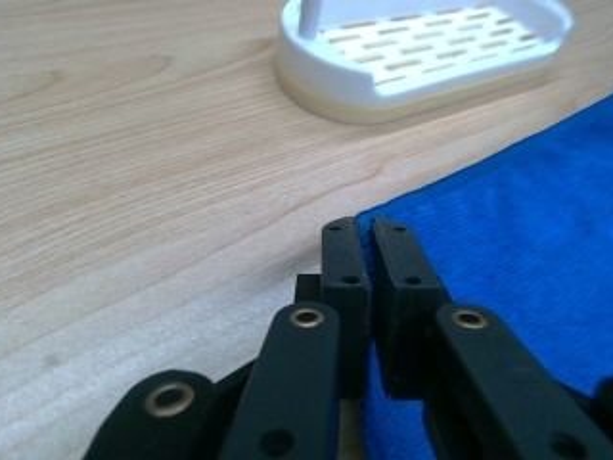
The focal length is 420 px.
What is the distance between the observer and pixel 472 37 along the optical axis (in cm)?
21.6

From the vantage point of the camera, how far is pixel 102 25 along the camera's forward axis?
7.51 inches

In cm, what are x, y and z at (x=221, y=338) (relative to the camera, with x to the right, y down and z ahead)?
(-2.3, 2.9, 11.4)

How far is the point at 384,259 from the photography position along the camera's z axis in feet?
0.281

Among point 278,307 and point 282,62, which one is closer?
point 278,307

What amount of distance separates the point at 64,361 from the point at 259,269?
5.5 centimetres

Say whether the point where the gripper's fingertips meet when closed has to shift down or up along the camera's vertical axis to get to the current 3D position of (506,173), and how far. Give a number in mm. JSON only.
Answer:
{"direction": "up", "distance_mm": 31}

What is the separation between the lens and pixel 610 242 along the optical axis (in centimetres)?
14.8

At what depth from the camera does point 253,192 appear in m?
0.145

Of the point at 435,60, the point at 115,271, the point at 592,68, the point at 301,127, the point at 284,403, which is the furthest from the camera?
the point at 592,68

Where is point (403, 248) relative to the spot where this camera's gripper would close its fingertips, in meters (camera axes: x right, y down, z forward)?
(0.007, -0.004, -0.023)

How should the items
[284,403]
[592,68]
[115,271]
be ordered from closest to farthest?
[284,403] < [115,271] < [592,68]

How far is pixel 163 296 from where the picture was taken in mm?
118

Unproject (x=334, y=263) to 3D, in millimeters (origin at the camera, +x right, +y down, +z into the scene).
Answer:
(6, 7, 87)

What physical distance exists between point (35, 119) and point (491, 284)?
163 mm

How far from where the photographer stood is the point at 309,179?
0.154 meters

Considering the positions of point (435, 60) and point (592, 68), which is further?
point (592, 68)

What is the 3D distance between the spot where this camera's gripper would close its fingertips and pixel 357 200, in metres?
0.042

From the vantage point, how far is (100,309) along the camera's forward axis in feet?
0.372

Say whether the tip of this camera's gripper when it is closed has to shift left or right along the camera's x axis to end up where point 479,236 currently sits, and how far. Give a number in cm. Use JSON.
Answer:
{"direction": "right", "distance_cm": 4.4}

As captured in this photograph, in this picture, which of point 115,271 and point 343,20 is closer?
point 115,271

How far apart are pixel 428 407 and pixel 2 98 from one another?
0.174m

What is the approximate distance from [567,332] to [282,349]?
89 millimetres

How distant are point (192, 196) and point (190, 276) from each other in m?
0.031

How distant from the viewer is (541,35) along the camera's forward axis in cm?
22.4

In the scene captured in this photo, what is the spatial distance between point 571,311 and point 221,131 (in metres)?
0.133

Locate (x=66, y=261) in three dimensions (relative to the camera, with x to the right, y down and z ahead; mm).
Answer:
(-68, 9, 120)
